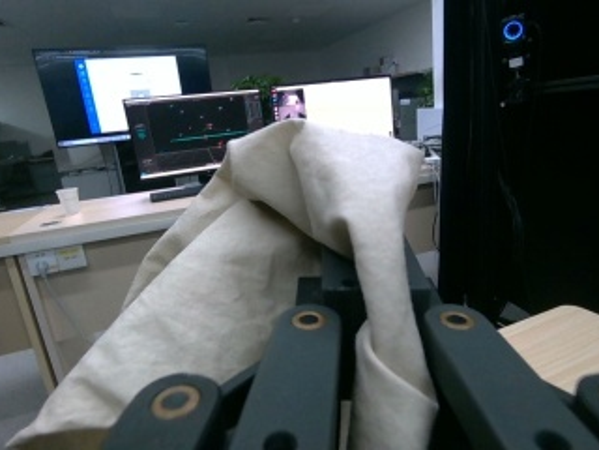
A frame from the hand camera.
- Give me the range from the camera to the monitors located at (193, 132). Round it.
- ~2.0m
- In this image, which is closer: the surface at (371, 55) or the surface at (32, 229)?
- the surface at (32, 229)
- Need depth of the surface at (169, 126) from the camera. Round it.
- ~1.9m
